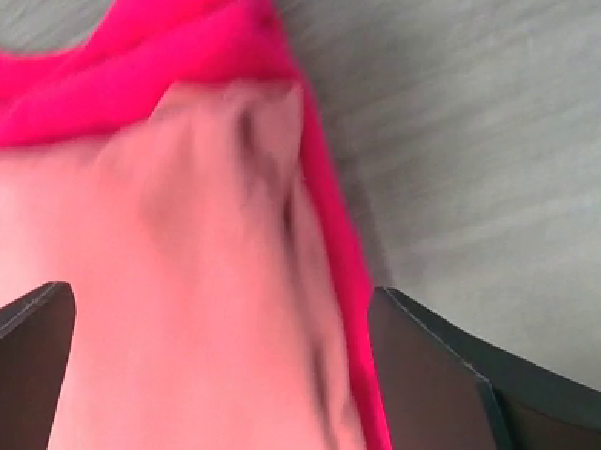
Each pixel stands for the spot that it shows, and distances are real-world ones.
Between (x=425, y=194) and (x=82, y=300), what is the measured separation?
0.126 m

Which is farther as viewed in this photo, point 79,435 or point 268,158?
point 79,435

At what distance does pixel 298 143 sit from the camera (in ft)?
0.622

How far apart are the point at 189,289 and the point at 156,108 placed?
0.061 meters

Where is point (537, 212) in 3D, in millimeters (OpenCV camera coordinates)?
(78, -4, 211)

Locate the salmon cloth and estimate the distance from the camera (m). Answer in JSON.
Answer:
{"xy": [120, 323], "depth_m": 0.201}

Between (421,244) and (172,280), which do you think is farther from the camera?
(421,244)

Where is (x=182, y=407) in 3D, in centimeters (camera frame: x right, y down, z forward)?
(-4.1, 6.3, 20.3)

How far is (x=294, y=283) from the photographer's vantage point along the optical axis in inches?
7.39

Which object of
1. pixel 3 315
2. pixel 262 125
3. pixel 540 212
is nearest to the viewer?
pixel 3 315

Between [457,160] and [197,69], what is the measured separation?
93mm

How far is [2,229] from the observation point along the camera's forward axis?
0.207 m

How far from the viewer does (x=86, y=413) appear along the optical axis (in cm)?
21.4

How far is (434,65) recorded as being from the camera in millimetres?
208

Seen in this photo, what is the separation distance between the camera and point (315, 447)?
0.639 feet

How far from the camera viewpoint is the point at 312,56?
0.713 ft

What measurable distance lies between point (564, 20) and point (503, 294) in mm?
91

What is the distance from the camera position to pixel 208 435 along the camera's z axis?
20.3cm
